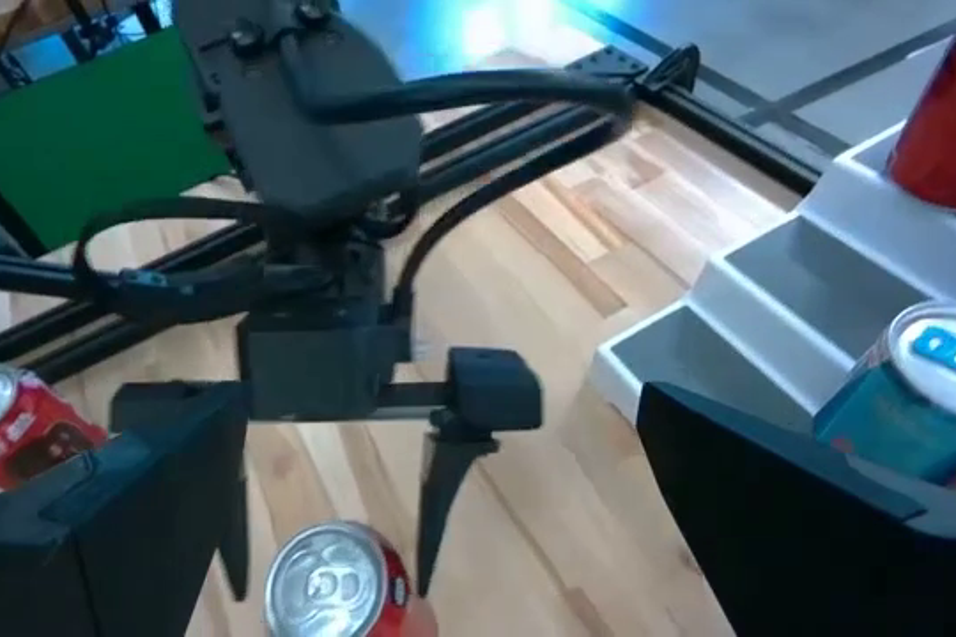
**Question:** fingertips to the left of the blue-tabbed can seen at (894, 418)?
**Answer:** yes

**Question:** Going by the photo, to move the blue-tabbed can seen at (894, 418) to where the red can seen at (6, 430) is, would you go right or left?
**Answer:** left

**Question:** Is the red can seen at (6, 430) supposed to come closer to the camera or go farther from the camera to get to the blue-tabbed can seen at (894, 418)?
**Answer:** closer

